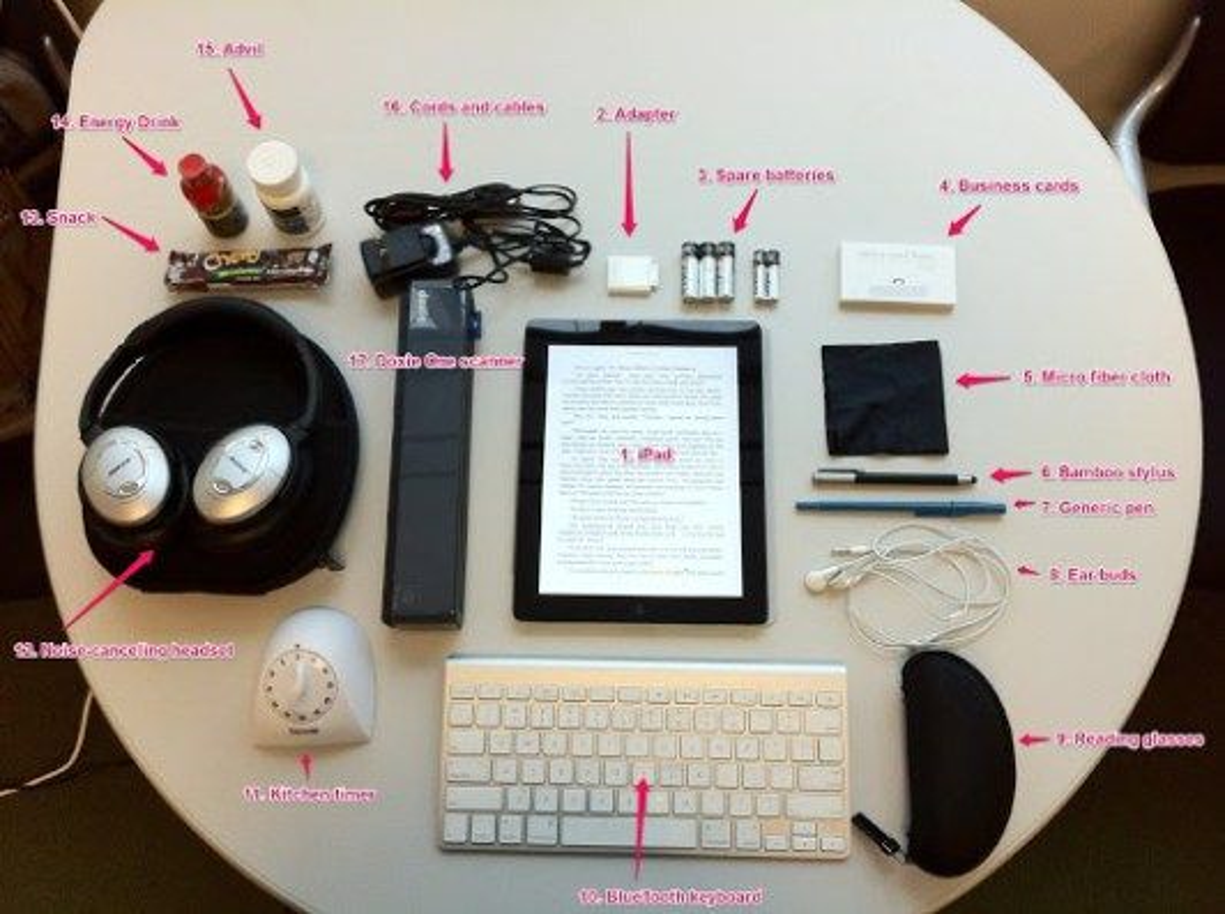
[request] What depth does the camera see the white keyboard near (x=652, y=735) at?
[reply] 1.11 m
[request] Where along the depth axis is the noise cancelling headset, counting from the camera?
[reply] 1.07 m
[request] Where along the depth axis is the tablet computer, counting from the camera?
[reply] 1.16 m
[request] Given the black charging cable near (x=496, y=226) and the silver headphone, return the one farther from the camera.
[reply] the black charging cable
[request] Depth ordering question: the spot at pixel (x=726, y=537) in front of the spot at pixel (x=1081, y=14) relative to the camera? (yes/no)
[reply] yes
